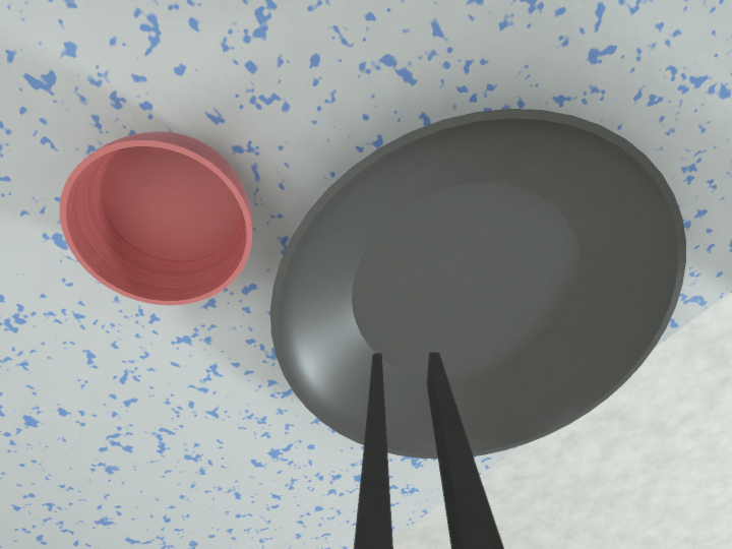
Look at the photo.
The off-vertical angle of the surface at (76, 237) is 5 deg.
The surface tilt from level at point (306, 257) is 37 deg.
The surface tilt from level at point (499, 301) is 0 deg.
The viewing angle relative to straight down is 32 deg.
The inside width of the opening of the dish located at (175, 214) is 3.4 in.
